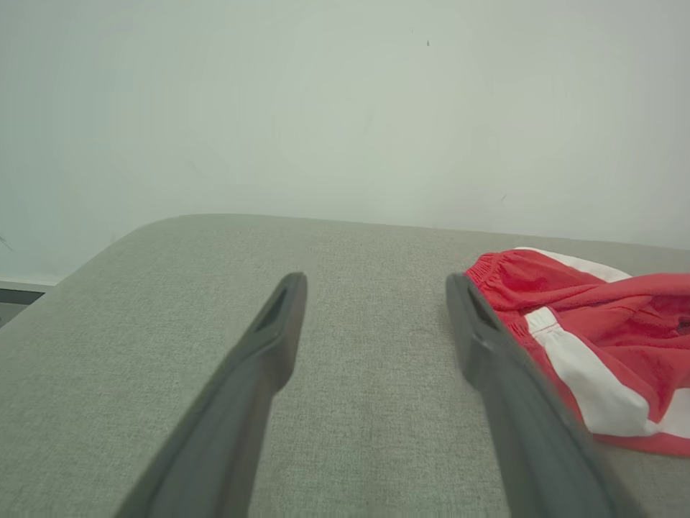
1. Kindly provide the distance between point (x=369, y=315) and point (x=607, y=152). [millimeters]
608 mm
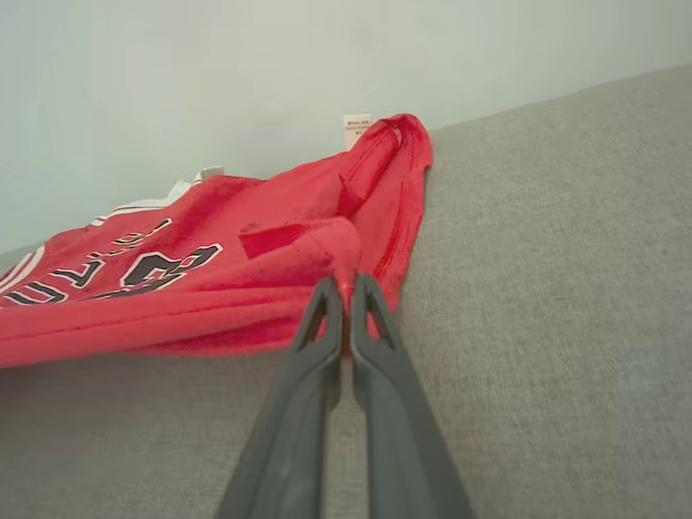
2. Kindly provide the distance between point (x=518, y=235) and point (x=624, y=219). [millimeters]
53 mm
